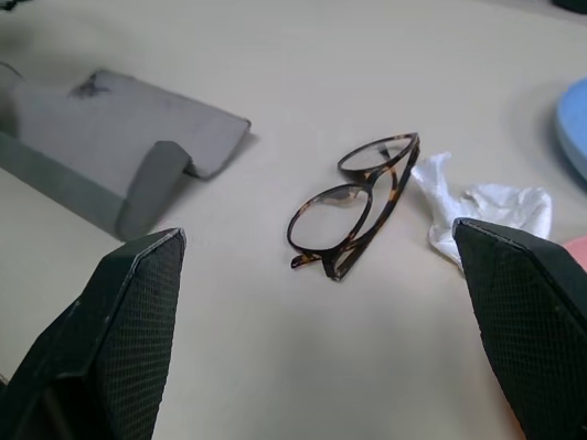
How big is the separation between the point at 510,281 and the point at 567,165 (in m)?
0.28

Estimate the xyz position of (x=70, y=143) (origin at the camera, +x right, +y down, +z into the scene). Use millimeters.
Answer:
(-139, -48, 265)

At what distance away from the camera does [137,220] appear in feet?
0.73

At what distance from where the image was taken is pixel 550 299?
0.226 feet

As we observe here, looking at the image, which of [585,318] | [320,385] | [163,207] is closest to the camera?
[585,318]

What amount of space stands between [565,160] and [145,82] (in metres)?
0.33

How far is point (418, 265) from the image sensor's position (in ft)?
0.79

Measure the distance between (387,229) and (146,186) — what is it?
13.9 cm

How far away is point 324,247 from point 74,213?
0.14 meters

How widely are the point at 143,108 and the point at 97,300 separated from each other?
28.3cm

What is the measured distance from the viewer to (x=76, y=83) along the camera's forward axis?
13.64 inches

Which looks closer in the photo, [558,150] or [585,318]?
[585,318]

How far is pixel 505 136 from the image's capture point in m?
0.33

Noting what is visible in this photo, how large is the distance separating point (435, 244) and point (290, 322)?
0.306 feet

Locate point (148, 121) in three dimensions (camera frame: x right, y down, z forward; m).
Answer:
(-0.104, -0.071, 0.308)

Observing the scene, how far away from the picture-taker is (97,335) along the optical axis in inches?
2.35

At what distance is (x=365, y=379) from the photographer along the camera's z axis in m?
0.19

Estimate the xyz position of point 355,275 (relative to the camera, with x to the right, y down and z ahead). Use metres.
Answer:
(0.033, 0.029, 0.232)

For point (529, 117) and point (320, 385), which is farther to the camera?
point (529, 117)

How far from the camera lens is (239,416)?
0.18 meters

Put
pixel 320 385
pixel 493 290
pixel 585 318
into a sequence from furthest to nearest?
pixel 320 385
pixel 493 290
pixel 585 318

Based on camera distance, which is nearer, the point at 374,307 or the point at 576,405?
the point at 576,405

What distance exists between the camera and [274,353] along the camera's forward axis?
0.20 meters
